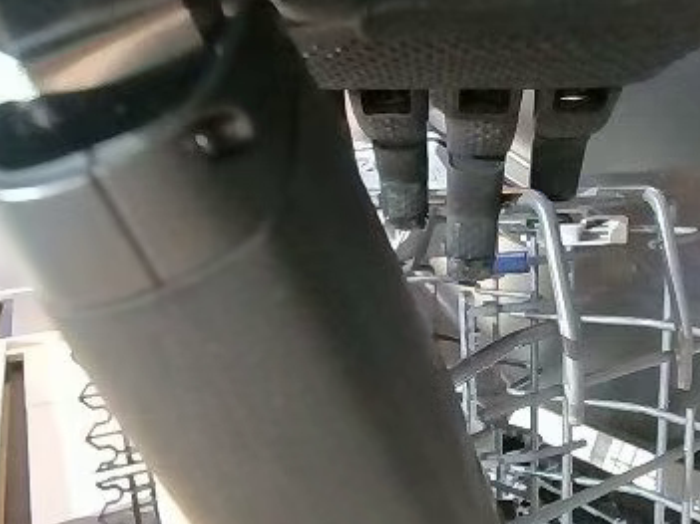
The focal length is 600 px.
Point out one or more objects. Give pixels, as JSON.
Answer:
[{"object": "wire rack", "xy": [593, 437]}]

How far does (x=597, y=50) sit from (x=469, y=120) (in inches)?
2.38

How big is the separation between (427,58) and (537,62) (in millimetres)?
14

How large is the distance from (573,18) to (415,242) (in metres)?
0.133

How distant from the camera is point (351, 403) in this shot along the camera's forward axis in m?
0.066

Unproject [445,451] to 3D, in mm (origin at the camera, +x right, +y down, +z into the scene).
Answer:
(13, 25, 78)

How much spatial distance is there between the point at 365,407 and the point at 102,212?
33mm

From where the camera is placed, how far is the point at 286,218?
0.059 metres

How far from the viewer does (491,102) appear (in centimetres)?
12.3

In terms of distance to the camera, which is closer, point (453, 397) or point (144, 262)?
point (144, 262)

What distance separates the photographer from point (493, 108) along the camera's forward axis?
12.7 cm

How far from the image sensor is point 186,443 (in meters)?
0.066

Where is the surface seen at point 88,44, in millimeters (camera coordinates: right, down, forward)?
(-21, -17, 55)

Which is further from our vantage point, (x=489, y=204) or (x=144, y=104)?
(x=489, y=204)

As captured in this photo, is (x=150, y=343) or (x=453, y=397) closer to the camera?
(x=150, y=343)

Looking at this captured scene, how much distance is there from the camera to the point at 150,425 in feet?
0.220

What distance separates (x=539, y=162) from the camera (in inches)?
5.95

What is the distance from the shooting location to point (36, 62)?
0.187ft
